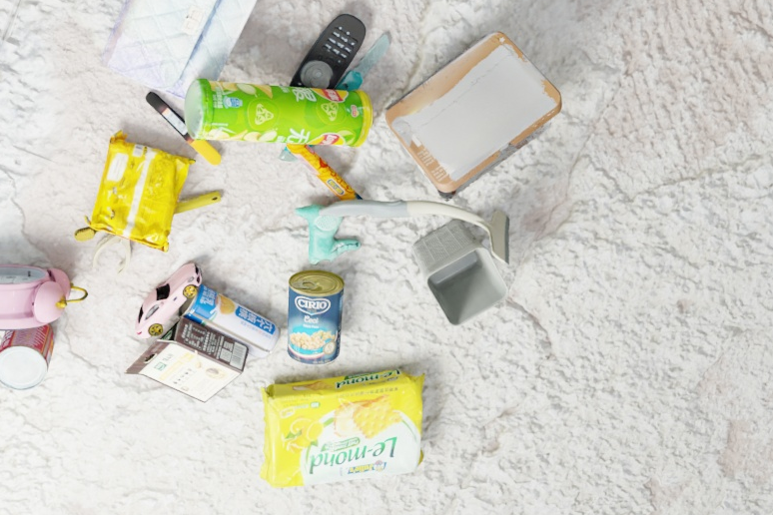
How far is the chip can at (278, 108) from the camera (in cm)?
108.7
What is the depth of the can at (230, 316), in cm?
123.5
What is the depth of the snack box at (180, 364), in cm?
122.2
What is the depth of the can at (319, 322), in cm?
124.1
